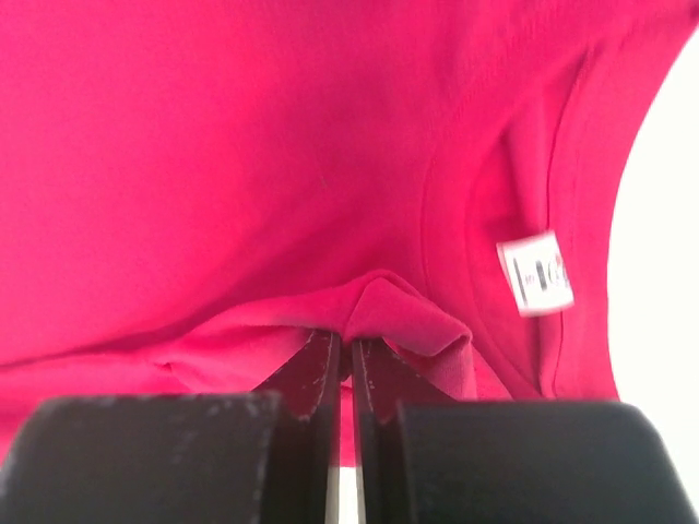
> Give the depth of the spot at <512, 391> relative to the camera. (in mm)
196 millimeters
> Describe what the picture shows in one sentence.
A dark gripper pinches a fold of a bright pink garment with a small white label, lying on a white surface.
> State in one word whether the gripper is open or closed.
Closed
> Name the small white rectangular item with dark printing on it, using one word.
Label
